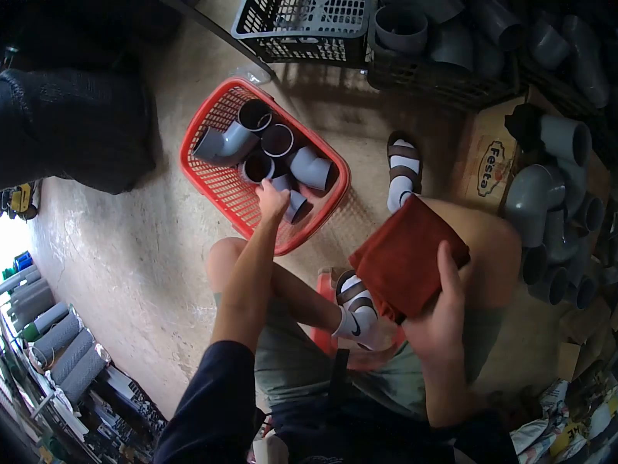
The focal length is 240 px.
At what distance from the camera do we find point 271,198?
0.529 metres

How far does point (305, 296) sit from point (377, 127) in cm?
54.8

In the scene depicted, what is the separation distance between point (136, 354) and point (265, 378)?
1.976 metres

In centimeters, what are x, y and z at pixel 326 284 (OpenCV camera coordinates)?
(5.5, 16.7, 74.7)

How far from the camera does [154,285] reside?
113.1 cm

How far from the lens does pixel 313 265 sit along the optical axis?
0.867 meters

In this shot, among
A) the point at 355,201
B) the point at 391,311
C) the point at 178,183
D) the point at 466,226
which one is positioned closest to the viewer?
the point at 391,311

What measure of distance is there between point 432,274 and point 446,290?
0.026 metres

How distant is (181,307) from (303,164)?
3.363ft

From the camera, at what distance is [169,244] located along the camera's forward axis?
1.002m

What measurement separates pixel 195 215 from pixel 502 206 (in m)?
1.018

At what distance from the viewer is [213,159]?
581 millimetres

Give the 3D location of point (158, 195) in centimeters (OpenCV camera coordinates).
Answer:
(-71.1, -17.4, 94.5)

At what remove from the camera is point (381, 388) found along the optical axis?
1.107ft

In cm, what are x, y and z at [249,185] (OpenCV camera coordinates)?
(-19.7, -15.4, 76.6)

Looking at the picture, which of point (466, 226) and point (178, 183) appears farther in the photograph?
point (178, 183)

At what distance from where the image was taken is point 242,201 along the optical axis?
0.691 m

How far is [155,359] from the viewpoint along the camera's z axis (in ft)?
4.507

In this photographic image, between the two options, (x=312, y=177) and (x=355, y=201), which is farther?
(x=355, y=201)

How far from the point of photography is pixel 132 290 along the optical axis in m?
1.204

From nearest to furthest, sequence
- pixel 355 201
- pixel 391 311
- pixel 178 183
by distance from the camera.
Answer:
pixel 391 311, pixel 355 201, pixel 178 183

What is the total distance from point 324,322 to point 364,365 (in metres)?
0.141
